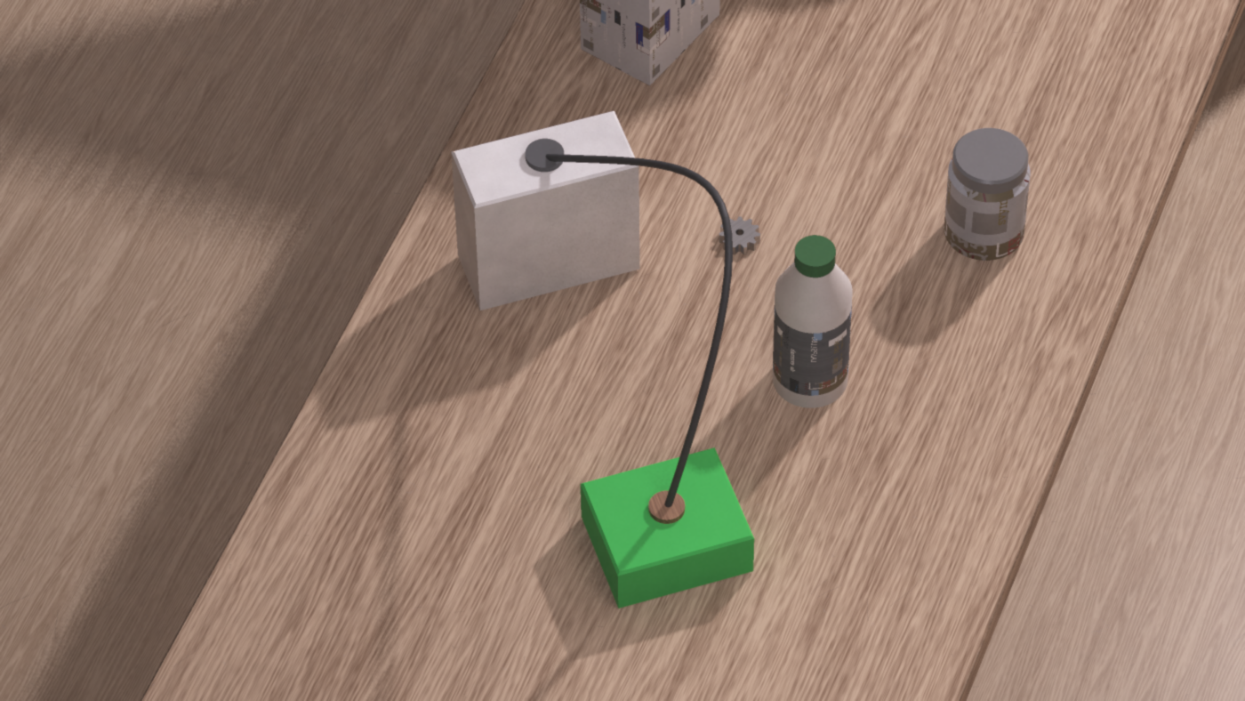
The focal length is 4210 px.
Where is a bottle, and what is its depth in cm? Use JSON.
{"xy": [812, 326], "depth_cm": 308.6}
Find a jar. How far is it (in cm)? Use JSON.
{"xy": [987, 194], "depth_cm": 318.9}
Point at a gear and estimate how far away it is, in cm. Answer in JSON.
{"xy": [742, 236], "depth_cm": 325.6}
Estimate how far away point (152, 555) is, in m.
3.847
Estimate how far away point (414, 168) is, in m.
4.140
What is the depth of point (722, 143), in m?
3.329
